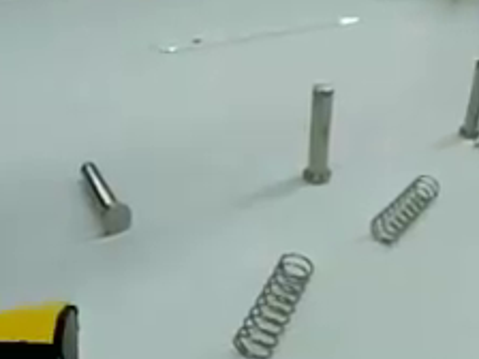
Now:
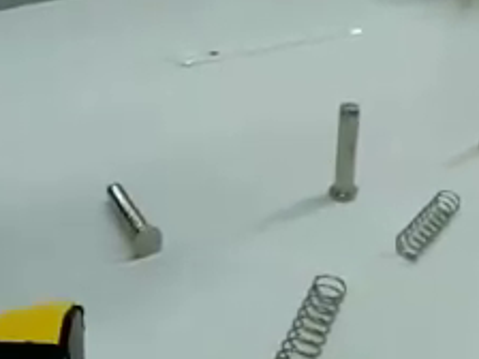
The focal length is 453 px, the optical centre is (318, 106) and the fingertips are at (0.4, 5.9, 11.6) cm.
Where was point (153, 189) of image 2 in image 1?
[129, 172]
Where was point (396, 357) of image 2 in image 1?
[364, 340]
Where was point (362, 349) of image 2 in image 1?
[330, 330]
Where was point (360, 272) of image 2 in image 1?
[329, 252]
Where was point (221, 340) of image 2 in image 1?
[185, 318]
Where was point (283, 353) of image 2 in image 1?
[244, 330]
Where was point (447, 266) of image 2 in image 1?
[425, 251]
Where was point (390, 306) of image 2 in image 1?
[363, 289]
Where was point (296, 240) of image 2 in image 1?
[267, 221]
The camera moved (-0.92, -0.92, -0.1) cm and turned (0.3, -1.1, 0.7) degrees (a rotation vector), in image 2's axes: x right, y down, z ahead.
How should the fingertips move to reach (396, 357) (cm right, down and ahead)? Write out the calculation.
In image 1: (364, 340)
Lens distortion: too large to triangulate
Estimated depth: about 16.4 cm
Right of the camera: about 3.2 cm
Down from the camera: about 10.3 cm
From the fingertips = (right, down, depth) - fingertips = (3.2, 10.3, 16.4) - (0.4, 5.9, 11.6) = (2.8, 4.4, 4.8) cm
If I closed now, would that point be between the fingertips? no
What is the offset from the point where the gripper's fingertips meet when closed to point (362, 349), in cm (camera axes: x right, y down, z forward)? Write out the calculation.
In image 1: (330, 330)
Lens distortion: too large to triangulate
Estimated depth: about 16.9 cm
Right of the camera: about 1.8 cm
Down from the camera: about 10.1 cm
From the fingertips = (right, down, depth) - fingertips = (1.8, 10.1, 16.9) - (0.4, 5.9, 11.6) = (1.4, 4.2, 5.3) cm
If I closed now, would that point be between the fingertips? no
